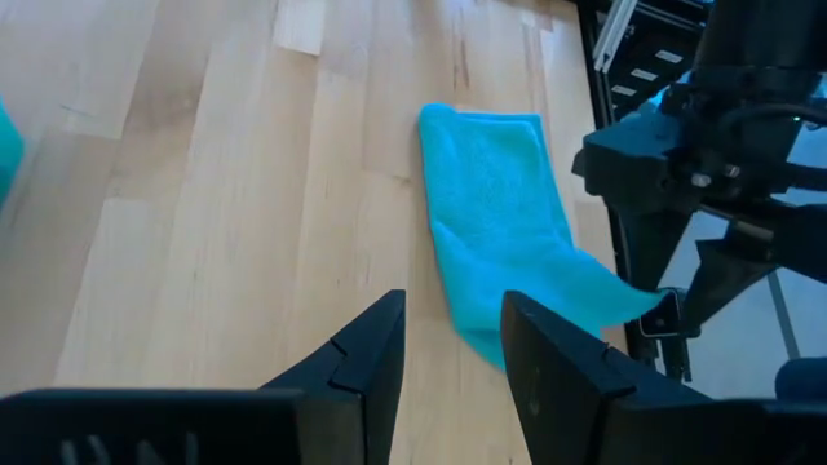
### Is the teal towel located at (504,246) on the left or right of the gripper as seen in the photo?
right

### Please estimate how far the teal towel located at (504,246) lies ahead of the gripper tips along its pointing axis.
279 mm

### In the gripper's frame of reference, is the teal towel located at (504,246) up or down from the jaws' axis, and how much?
down 91 mm

